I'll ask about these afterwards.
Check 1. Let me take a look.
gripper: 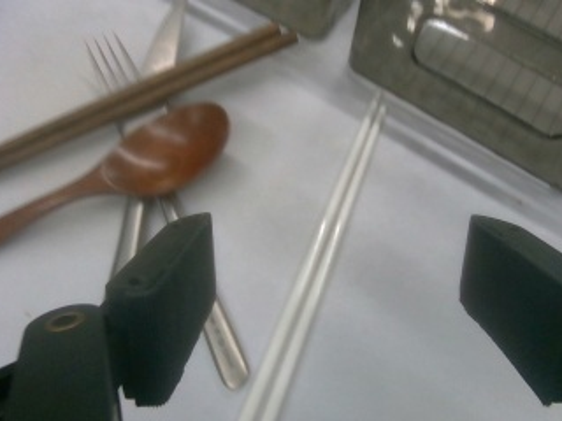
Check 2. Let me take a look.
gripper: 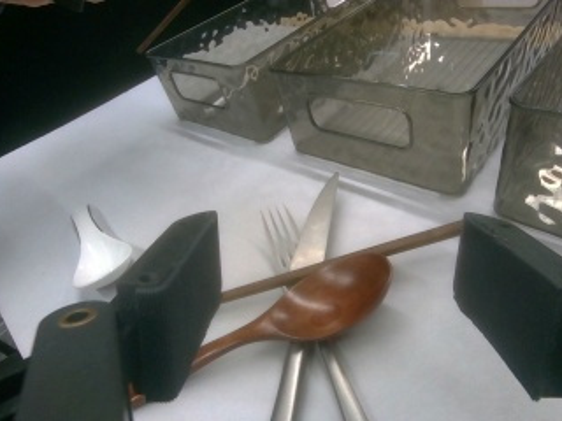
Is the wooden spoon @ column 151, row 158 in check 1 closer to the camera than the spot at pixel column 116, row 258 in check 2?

yep

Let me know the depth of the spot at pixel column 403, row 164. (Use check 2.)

10.2 inches

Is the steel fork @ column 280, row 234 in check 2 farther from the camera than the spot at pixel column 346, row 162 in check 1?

yep

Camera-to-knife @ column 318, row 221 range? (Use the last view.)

9.7 inches

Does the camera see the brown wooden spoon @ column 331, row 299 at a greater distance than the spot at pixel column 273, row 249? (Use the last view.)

nope

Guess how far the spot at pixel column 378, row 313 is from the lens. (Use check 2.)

8.0 inches

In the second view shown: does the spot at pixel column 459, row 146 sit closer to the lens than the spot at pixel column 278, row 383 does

nope

